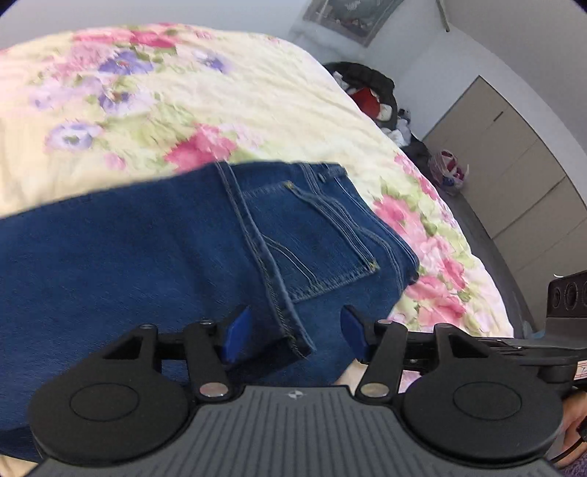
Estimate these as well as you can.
<question>What's the depth of the jeans at pixel (x=146, y=257) in this frame? No need to be exact.</question>
<answer>8 in</answer>
<question>Along the viewing direction, how far away is the floor at pixel (x=471, y=217)? No need to be exact.</question>
<answer>88 in</answer>
<question>Could you tell me how far apart pixel (x=173, y=228) and the bed cover at pixel (x=256, y=92) really are? No need to be exact.</question>
<answer>13 in</answer>
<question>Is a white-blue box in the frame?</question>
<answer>No</answer>
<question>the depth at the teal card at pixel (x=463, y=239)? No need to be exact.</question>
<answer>Teal card not visible</answer>
<question>Give an estimate of the distance between pixel (x=360, y=81) and pixel (x=240, y=145). No need to be exact.</question>
<answer>78 in</answer>
<question>Estimate the camera's range to pixel (x=462, y=254). No need to be exact.</question>
<answer>18 in</answer>
